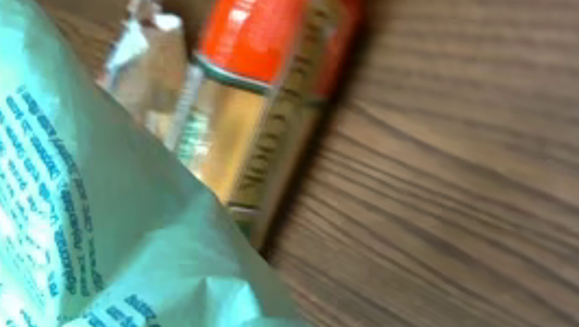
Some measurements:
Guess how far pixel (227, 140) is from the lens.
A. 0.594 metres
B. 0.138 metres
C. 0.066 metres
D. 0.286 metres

D

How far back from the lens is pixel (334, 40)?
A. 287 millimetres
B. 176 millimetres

A

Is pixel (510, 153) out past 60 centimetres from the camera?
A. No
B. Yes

A

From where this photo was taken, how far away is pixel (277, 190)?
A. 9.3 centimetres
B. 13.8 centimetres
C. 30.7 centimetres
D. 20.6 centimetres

C

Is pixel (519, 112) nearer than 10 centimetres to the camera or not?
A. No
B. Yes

A

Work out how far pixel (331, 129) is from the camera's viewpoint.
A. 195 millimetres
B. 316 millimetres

B

